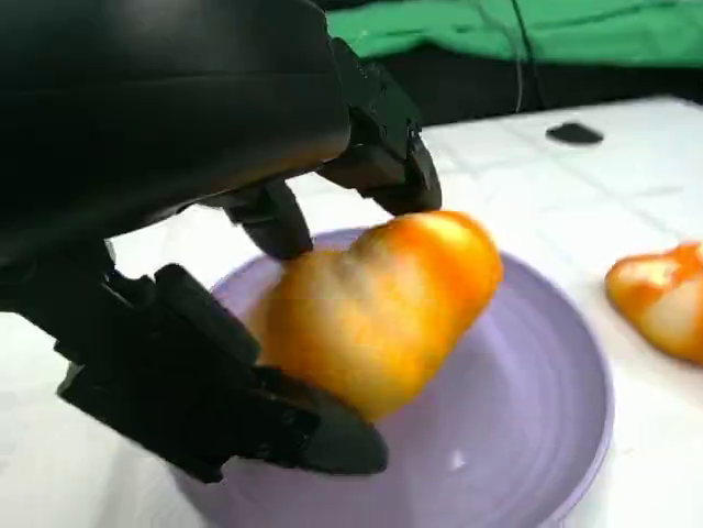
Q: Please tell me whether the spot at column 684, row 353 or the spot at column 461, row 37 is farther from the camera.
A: spot at column 461, row 37
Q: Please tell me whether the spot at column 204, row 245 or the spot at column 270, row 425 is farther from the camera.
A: spot at column 204, row 245
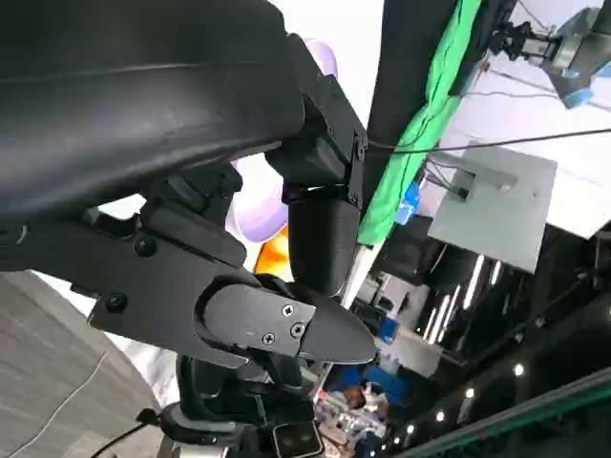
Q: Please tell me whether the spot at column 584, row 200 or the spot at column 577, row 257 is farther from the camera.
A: spot at column 577, row 257
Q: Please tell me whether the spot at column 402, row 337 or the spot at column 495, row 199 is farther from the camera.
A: spot at column 402, row 337
